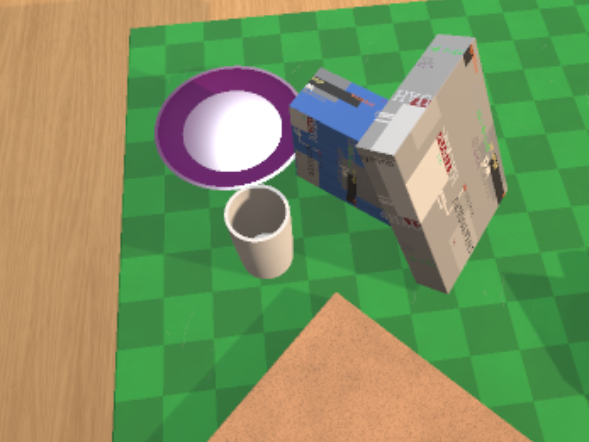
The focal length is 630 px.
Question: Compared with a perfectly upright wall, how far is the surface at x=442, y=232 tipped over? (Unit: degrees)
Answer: 23 deg

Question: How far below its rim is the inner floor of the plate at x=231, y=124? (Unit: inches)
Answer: 0.4 inches

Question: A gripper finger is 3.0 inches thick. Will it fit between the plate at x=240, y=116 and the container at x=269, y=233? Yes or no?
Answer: No

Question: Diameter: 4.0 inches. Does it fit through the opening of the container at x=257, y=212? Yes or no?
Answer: No

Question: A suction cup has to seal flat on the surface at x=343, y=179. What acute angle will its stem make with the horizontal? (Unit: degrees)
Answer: 0 deg

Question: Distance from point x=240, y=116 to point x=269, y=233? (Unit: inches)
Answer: 5.6 inches

